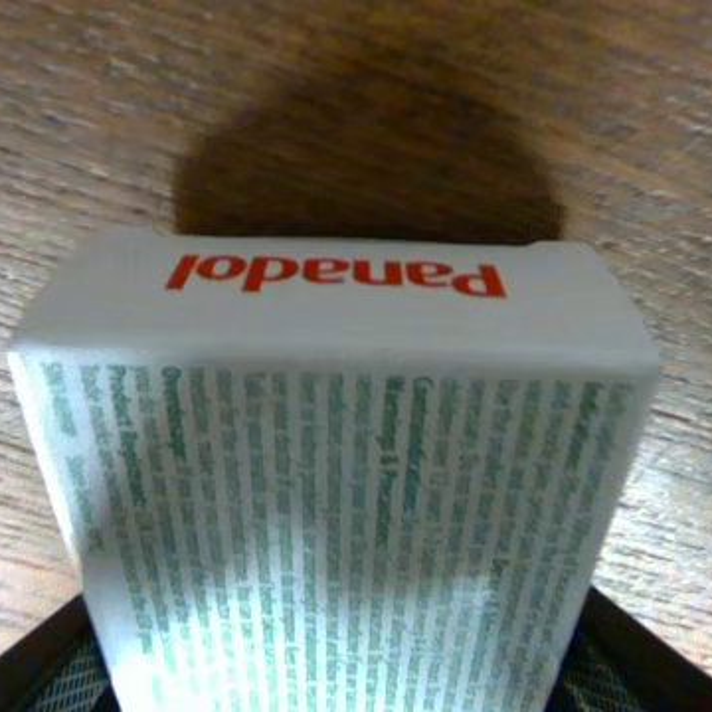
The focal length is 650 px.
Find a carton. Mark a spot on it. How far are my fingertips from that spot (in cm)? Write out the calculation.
Where the fingertips would meet: pixel (337, 585), depth ~ 9.5 cm
Carton: pixel (335, 414), depth ~ 5.3 cm
Forward = object depth - fingertip depth = 5.3 - 9.5 = -4.2 cm
Right of the fingertips ~ 0.0 cm
Down from the fingertips ~ -2.9 cm
Total distance = sqrt(forward**2 + right**2 + down**2) = sqrt((-4.2)**2 + 0.0**2 + (-2.9)**2) = 5.1 cm
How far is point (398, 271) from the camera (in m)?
0.060
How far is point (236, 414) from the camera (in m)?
0.053
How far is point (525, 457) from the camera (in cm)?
5.5
